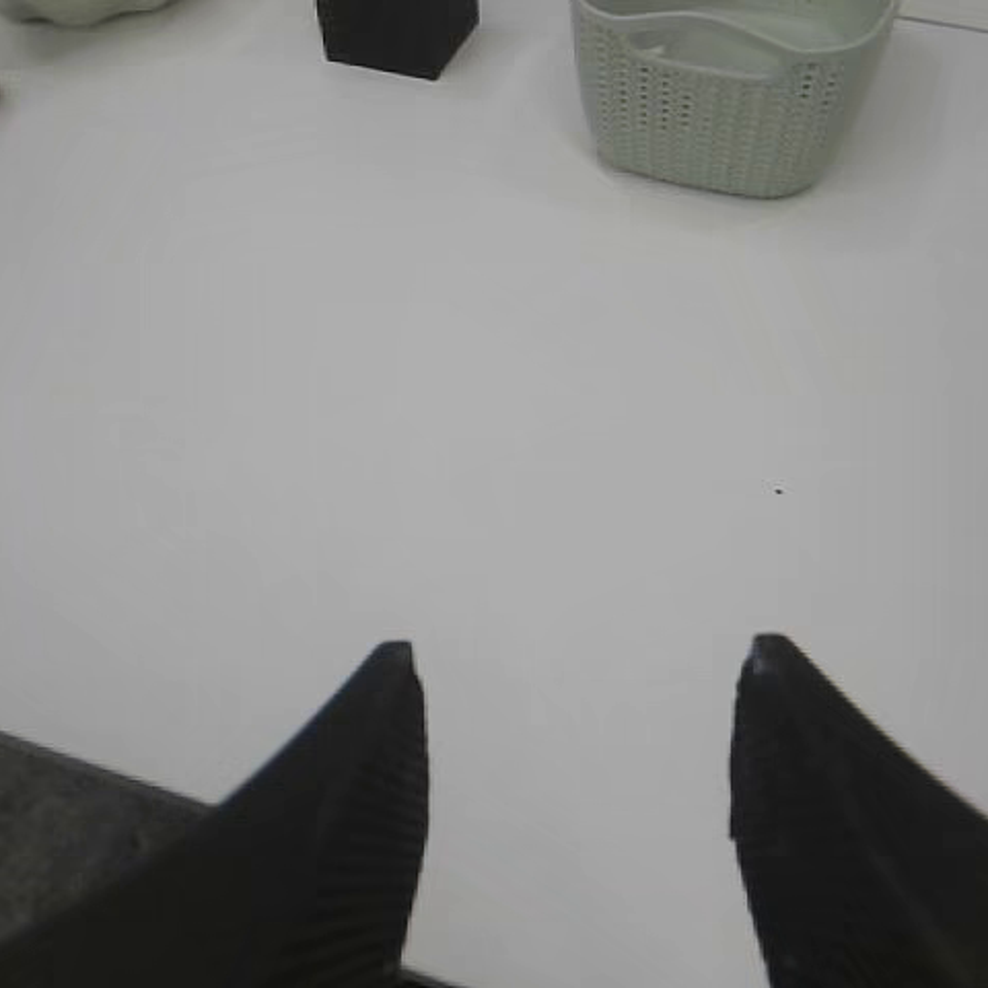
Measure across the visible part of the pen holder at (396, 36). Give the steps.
Physical size ≈ 8.1 cm
Edge pixels: (324, 40), (464, 40)
Apparent size = 464 - 324 = 140 px
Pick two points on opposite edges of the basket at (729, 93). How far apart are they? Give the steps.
Physical size ≈ 13.2 cm
Edge pixels: (583, 98), (857, 98)
Apparent size = 857 - 583 = 274 px
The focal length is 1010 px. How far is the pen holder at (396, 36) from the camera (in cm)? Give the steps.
Distance = focal length * physical size / apparent size = 1010 * 8.1 / 140 = 58.4 cm
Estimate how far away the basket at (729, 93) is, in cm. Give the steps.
Distance = focal length * physical size / apparent size = 1010 * 13.2 / 274 = 48.7 cm
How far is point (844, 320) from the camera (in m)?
0.47
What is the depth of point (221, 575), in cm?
38.7
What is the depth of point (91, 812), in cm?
109.8
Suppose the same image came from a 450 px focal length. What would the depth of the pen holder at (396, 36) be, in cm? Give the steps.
Distance = focal length * physical size / apparent size = 450 * 8.1 / 140 = 26.0 cm
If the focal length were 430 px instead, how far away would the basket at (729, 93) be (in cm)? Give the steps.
Distance = focal length * physical size / apparent size = 430 * 13.2 / 274 = 20.7 cm
